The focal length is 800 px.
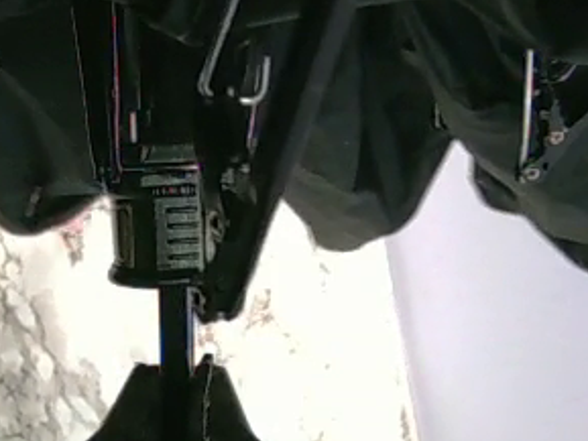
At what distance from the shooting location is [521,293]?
700mm

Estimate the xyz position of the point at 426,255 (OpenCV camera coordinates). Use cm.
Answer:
(12.6, 3.5, 78.8)

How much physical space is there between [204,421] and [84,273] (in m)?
0.536

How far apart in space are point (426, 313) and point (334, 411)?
135mm

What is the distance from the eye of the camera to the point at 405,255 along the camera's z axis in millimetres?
812

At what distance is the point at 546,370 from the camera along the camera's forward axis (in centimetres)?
67.7

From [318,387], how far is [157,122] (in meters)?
0.639

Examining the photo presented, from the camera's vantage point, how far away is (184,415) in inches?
4.54

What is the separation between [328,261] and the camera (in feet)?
2.567

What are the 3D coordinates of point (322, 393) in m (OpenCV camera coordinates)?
(0.025, 0.159, 0.730)

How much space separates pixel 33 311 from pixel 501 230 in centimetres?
40.2

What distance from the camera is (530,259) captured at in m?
0.692

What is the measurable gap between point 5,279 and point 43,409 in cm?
10.2

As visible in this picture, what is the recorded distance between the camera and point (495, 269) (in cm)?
72.2

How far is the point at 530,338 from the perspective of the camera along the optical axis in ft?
2.267

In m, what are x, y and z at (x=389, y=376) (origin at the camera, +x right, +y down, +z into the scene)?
(0.092, 0.154, 0.785)

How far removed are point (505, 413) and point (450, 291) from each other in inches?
4.81

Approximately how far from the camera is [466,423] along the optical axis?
2.443 ft
